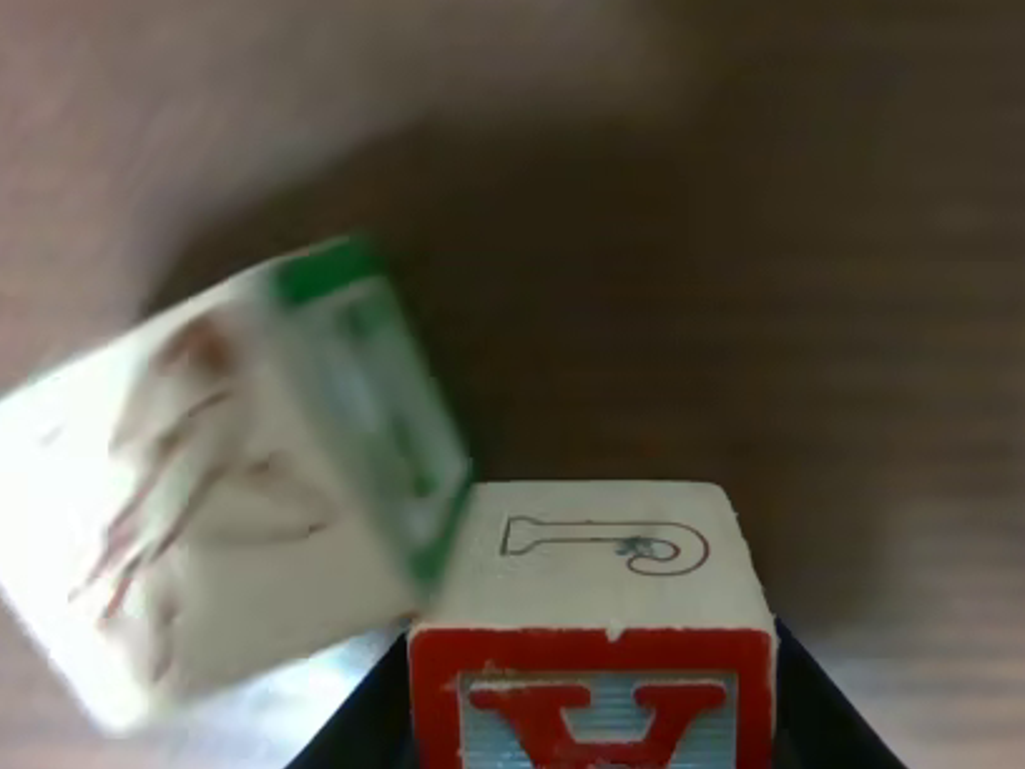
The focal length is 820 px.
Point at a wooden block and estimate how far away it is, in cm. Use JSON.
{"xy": [591, 667], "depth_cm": 6.7}
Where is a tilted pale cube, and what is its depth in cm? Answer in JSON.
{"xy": [217, 501], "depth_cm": 6.4}
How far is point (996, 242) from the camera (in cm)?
8.6
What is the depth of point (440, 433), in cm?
8.8
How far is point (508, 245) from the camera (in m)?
0.09
